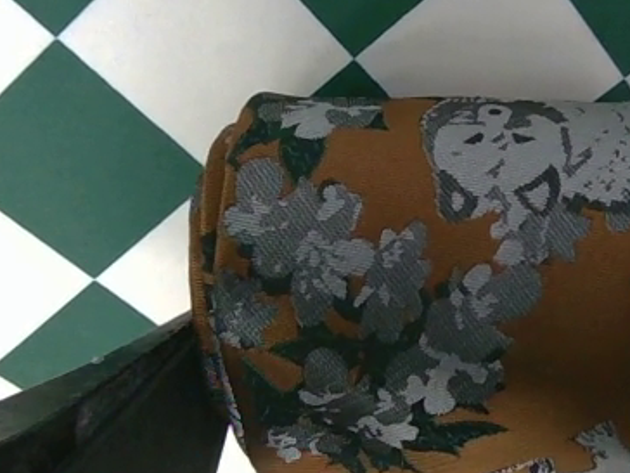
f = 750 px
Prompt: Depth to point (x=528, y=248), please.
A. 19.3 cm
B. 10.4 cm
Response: B

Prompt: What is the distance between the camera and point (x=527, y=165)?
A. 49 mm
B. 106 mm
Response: B

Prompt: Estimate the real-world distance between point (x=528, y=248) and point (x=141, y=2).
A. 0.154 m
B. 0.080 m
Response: B

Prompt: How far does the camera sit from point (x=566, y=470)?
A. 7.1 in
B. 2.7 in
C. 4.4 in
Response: C

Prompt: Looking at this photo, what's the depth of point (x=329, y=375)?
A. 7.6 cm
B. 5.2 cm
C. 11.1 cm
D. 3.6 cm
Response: C

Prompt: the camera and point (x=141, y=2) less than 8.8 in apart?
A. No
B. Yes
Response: B

